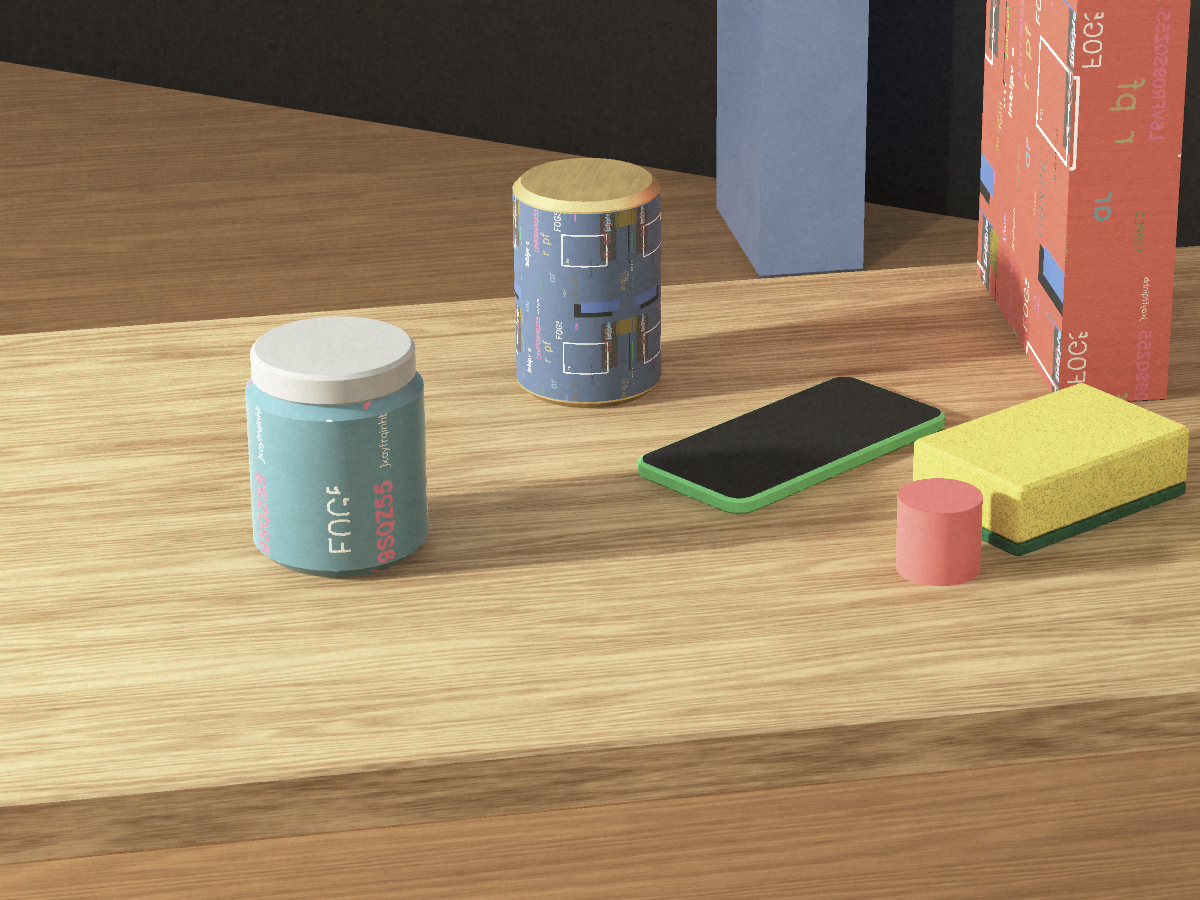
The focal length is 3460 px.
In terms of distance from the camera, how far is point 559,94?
4.438 meters

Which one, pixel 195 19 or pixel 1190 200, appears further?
pixel 195 19

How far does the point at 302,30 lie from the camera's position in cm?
459.1

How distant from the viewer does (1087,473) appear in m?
1.589

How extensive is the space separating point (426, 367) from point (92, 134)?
2.847 meters

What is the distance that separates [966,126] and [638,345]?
8.220 feet

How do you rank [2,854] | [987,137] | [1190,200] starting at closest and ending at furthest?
[2,854] → [987,137] → [1190,200]

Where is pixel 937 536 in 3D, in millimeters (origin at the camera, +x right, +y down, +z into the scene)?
(150, 39, 1542)

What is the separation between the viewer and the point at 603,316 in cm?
171.9

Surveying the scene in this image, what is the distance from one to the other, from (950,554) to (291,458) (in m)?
0.297

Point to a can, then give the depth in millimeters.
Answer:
[587, 282], 1711 millimeters

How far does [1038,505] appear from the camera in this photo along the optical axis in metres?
1.575

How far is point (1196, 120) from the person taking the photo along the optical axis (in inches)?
158.95

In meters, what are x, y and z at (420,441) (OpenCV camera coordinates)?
(-0.081, -0.004, 1.565)

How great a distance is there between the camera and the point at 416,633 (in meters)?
1.514

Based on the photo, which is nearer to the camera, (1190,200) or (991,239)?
(991,239)

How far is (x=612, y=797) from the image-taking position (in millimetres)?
1431

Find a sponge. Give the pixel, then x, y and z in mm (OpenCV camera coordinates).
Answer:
(1059, 465), at (211, 7, 1587)

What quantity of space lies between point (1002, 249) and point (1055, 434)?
24.4cm
